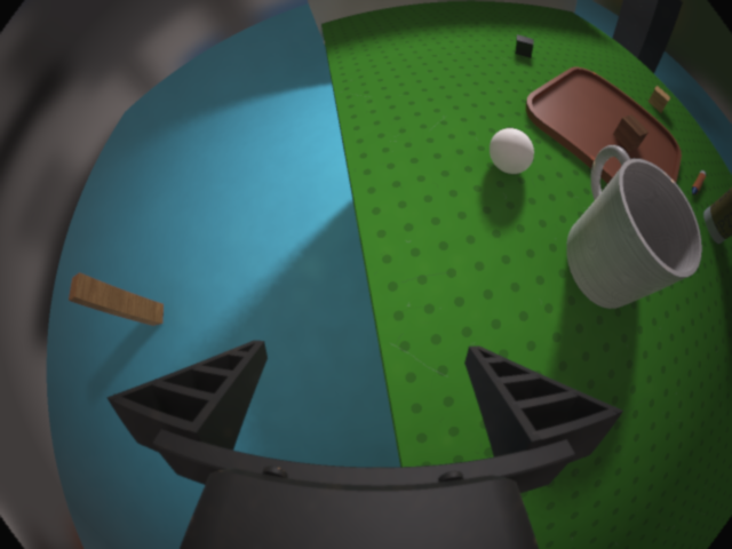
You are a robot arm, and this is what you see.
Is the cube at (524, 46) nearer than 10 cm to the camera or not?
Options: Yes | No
No
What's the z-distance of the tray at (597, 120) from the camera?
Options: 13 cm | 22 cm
22 cm
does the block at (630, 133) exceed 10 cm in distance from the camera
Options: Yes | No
Yes
